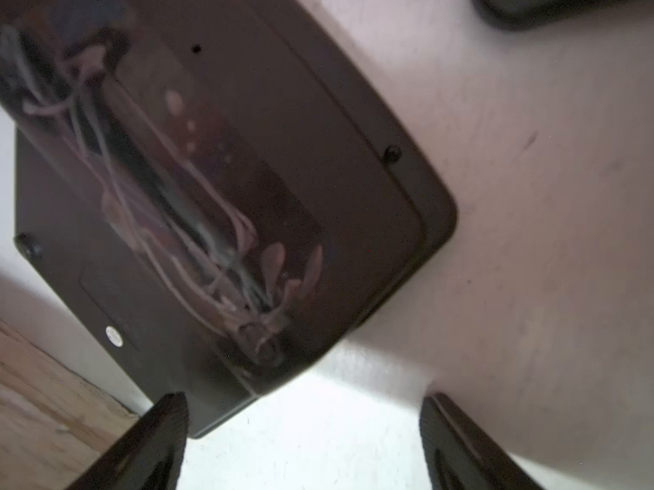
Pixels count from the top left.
(1) From the camera, how far is pixel column 490, row 338?
Solution: about 8.8 cm
(2) Under 3 cm from the camera, pixel column 651, row 185? (yes/no)
Solution: no
(3) Range to pixel column 595, row 141?
Solution: about 7.0 cm
